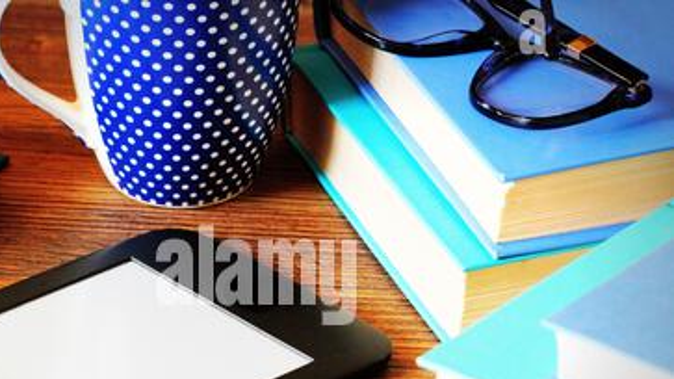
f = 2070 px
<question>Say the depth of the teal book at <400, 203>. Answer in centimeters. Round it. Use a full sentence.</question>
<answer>From where the picture was taken, the teal book at <400, 203> is about 73 cm away.</answer>
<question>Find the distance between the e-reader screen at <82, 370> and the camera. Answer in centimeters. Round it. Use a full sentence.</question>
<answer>Seen from the camera, the e-reader screen at <82, 370> lies at a depth of 68 cm.</answer>
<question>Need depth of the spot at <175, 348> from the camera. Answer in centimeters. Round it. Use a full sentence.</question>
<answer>From the viewpoint of this photo, the spot at <175, 348> is 69 cm away.</answer>
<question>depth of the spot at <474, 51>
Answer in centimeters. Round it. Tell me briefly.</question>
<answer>The camera depth at the spot at <474, 51> is 75 cm.</answer>
